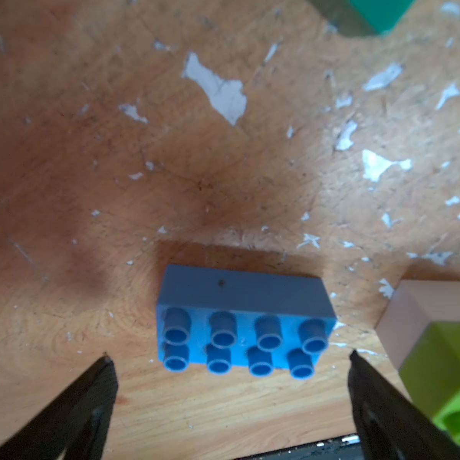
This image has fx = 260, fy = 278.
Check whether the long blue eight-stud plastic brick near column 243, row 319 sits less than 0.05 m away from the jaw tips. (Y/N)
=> Y
